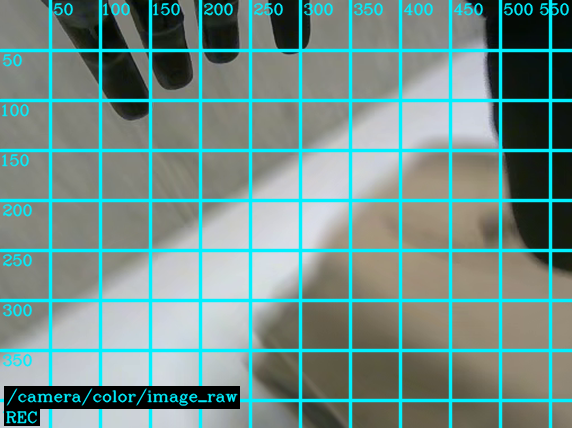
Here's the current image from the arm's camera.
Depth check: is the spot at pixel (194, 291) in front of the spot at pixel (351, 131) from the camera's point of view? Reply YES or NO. YES
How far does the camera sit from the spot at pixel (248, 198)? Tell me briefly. Depth: 643 millimetres.
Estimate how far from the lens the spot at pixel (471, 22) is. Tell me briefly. Close to 837 millimetres.
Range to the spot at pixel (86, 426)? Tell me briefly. Its depth is about 387 millimetres.
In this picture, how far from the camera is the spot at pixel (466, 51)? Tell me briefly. Around 824 millimetres.
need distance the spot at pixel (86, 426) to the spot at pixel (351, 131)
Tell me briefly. Estimated: 530 millimetres.
